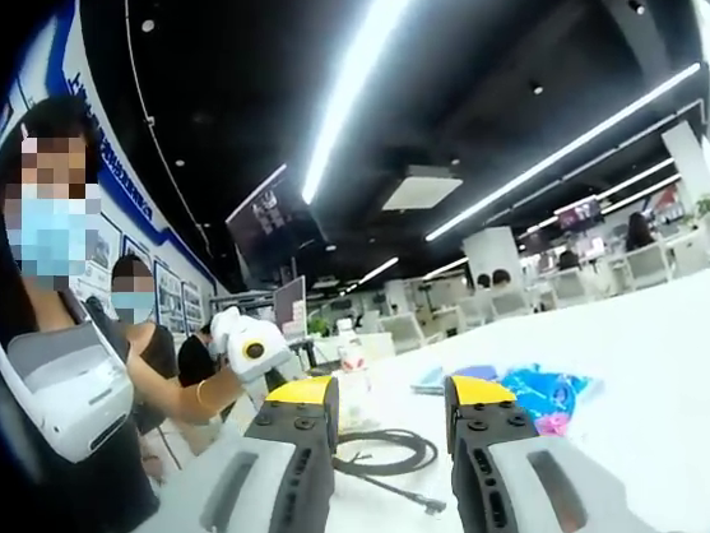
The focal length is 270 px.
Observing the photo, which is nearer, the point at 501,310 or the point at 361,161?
the point at 501,310

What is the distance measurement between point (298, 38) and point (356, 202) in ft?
9.655

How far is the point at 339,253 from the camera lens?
6010 millimetres

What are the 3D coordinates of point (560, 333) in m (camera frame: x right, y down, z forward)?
(0.529, 0.183, 0.546)

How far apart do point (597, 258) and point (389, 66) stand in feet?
10.370

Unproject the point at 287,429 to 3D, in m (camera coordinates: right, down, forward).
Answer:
(-0.023, 0.052, 0.074)

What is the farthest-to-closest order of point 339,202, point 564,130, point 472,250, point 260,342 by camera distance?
point 472,250, point 339,202, point 564,130, point 260,342

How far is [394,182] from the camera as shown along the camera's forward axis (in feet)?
12.552

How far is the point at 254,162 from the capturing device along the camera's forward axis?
290.6 centimetres

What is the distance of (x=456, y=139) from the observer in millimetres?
2956

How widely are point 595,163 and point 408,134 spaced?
3875mm

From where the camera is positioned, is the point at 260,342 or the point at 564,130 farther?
the point at 564,130

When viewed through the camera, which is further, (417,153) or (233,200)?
(233,200)

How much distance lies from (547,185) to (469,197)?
1.727 metres

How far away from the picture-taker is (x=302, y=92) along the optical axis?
205.7 centimetres

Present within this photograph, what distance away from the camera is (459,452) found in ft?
0.207

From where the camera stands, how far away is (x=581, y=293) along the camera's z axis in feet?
6.053

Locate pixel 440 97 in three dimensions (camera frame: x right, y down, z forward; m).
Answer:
(0.812, -1.700, 2.242)

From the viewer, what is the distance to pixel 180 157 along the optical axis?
8.085 feet

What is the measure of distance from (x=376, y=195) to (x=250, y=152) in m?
2.156

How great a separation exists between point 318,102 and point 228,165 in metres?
1.362

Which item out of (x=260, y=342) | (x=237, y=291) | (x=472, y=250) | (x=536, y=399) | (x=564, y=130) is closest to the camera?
(x=536, y=399)

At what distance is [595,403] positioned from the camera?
0.185 m
